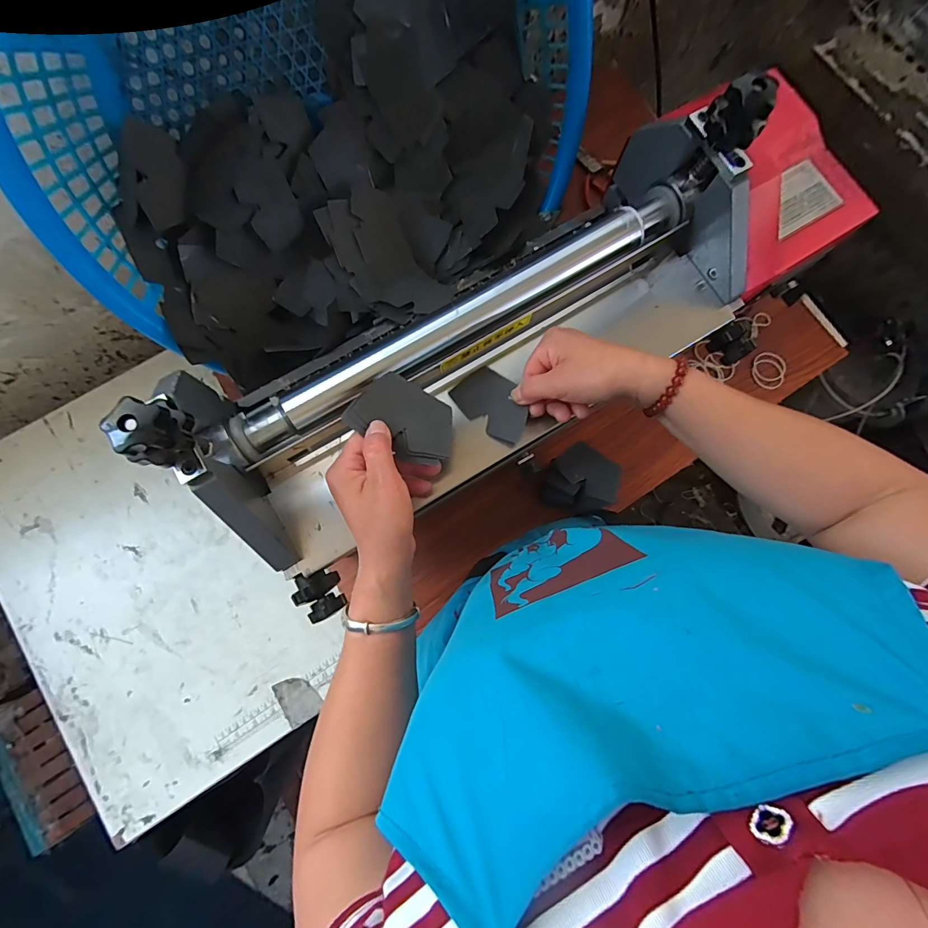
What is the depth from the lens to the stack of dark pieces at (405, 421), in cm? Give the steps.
Edges: (361, 392), (452, 454)
Real span across the view ~ 9.4 cm
Apparent span = sqrt((452 - 361)**2 + (454 - 392)**2) = 110 px
Focal length ~ 430 px
Depth = focal length * real span / apparent span = 430 * 9.4 / 110 = 36.7 cm
